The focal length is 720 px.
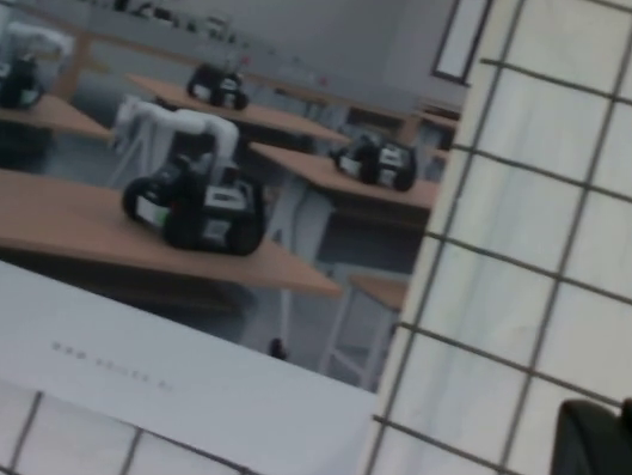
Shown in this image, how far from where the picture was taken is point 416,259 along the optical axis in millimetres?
307

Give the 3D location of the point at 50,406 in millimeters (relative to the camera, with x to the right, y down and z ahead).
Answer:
(-117, 74, 321)

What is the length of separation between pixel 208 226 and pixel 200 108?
2.13 inches

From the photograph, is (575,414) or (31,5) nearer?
(575,414)

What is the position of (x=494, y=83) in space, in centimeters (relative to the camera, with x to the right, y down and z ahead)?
(7.7, -6.7, 31.8)

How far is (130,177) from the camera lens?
1.074 ft

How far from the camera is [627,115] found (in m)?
0.31

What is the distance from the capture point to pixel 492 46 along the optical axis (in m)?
0.32

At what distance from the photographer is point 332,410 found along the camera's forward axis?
30.1 cm

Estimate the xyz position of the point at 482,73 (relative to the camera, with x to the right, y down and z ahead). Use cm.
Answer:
(7.3, -7.1, 32.0)

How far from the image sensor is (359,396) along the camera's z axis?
0.30 metres

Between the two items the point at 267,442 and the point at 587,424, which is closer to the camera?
the point at 587,424

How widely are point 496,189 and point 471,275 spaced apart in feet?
0.13

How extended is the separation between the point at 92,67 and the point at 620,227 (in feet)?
0.80

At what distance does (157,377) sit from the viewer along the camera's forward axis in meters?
0.32

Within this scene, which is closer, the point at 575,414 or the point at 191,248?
the point at 575,414

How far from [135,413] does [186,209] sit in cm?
9.1

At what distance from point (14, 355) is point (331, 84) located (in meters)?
0.19

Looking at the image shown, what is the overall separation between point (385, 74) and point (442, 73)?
0.082 ft

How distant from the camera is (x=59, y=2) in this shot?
1.145 feet

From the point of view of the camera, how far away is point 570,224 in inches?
11.84
